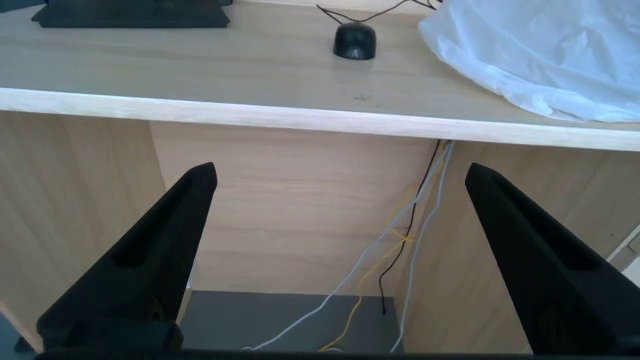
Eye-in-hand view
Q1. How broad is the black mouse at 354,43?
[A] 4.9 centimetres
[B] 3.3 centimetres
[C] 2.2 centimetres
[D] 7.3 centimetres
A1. A

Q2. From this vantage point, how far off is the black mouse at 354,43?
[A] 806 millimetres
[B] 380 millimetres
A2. B

